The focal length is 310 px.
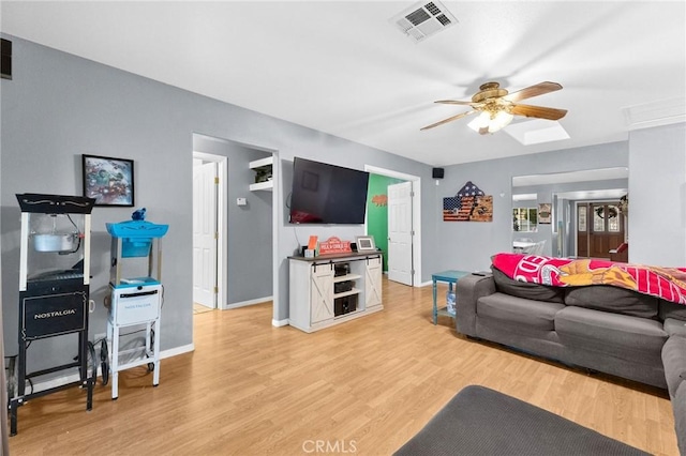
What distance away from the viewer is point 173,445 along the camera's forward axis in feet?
5.77

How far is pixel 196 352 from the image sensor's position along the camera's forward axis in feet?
9.93

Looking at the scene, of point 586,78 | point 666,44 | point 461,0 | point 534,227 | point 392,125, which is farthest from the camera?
point 534,227

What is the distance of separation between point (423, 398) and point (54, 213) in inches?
108

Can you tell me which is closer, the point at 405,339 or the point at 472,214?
the point at 405,339

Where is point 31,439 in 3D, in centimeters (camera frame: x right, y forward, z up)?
(-179, 179, -122)

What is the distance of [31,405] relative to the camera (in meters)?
2.13

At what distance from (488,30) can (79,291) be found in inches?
127

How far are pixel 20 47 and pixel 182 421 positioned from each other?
110 inches

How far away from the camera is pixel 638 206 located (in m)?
3.92

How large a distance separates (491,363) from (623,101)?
3010 millimetres

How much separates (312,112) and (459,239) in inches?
162

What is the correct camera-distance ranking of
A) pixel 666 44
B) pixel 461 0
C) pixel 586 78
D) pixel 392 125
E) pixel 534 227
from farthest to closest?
pixel 534 227, pixel 392 125, pixel 586 78, pixel 666 44, pixel 461 0

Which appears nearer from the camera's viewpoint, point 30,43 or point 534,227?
point 30,43

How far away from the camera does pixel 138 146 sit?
2.70 m

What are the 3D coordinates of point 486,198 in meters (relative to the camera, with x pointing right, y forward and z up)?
(2.72, 5.91, 0.56)

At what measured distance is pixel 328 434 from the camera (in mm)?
1863

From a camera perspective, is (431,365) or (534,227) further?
(534,227)

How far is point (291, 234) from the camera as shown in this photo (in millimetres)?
3947

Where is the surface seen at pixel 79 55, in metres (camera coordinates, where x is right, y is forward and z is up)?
(-2.03, 2.40, 1.34)

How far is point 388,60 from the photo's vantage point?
8.07 ft

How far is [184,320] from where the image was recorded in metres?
2.98

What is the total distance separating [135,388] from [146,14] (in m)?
2.62
